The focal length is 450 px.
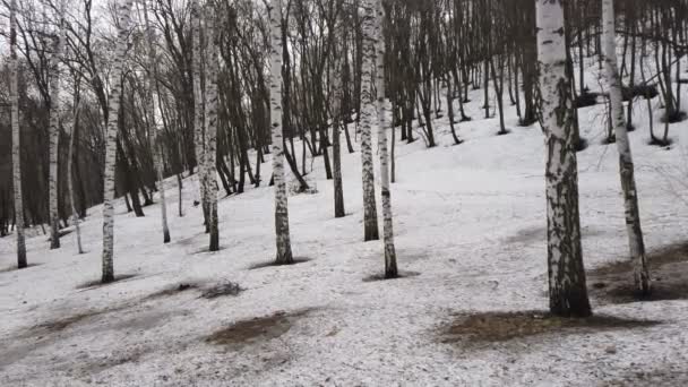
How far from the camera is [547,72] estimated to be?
4.58m

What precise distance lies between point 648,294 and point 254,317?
16.9 feet

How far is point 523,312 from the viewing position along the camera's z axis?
17.8 ft

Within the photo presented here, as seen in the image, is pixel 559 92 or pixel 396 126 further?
pixel 396 126

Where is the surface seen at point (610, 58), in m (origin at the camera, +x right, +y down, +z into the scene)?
(3.57, -1.81, 6.06)

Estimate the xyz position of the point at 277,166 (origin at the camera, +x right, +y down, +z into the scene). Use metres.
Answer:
(-1.38, -0.55, 9.41)

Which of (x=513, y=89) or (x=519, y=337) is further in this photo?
(x=513, y=89)

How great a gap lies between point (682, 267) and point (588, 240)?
222 centimetres

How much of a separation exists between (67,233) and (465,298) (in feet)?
70.4

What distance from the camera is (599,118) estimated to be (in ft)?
69.2

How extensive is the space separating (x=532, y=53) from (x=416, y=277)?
612 inches

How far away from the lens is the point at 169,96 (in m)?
31.8

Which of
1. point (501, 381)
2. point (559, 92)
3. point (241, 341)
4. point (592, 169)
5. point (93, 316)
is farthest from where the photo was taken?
point (592, 169)

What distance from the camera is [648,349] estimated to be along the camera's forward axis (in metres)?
3.90

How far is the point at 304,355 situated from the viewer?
188 inches

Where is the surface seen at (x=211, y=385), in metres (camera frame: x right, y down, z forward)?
(-1.26, 1.82, 4.29)

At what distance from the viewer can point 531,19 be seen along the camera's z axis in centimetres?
2225

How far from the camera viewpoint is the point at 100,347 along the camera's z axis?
5.96 meters

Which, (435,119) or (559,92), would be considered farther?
(435,119)

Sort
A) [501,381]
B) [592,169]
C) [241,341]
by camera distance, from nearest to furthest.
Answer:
[501,381]
[241,341]
[592,169]

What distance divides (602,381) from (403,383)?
155cm

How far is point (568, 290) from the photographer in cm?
488

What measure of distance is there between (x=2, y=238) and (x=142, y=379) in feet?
97.8
